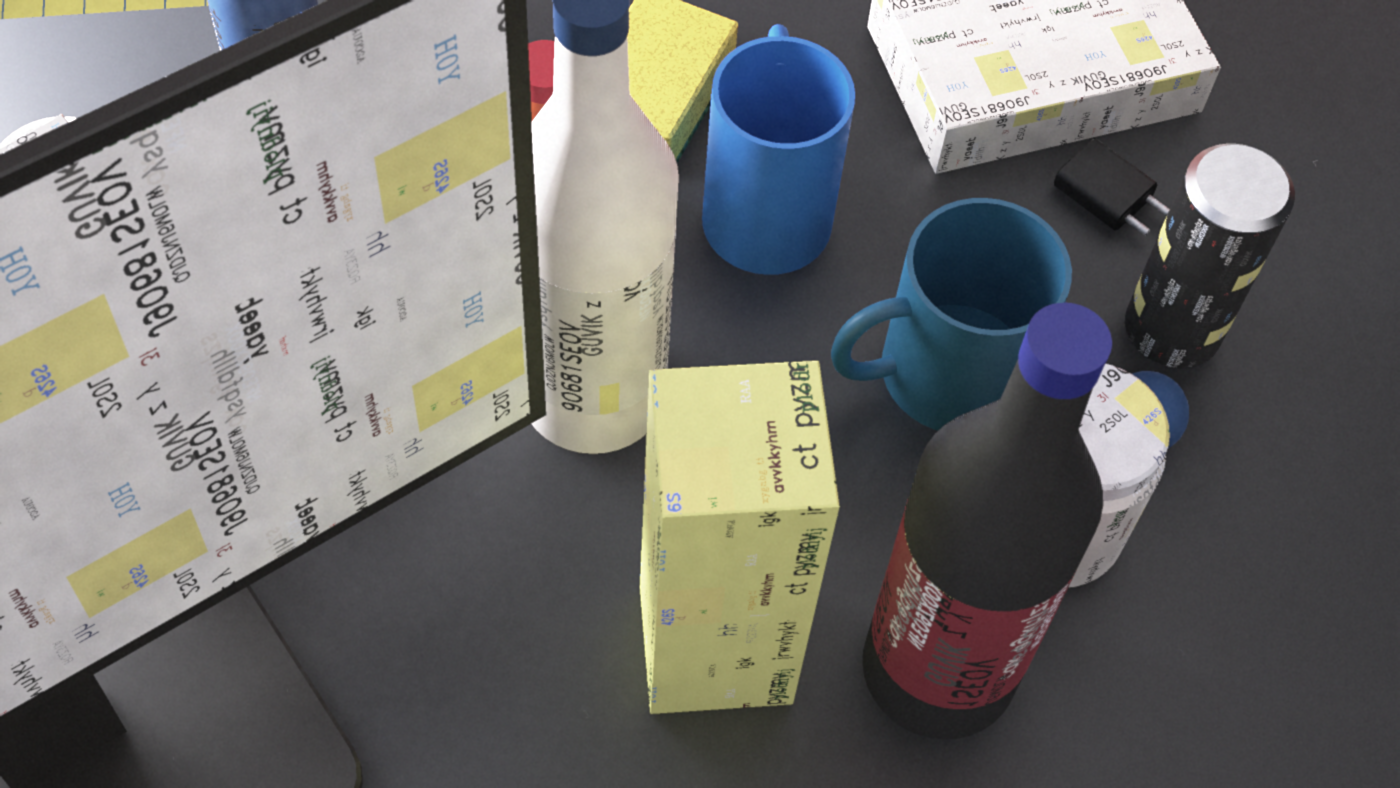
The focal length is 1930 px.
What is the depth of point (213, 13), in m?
1.064
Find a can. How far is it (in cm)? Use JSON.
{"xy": [1208, 254], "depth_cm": 94.1}
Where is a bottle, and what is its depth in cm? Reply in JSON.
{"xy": [991, 538], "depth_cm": 75.3}
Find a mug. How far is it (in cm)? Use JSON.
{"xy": [770, 182], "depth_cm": 98.0}
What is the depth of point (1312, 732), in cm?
93.2
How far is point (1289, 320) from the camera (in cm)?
105.2
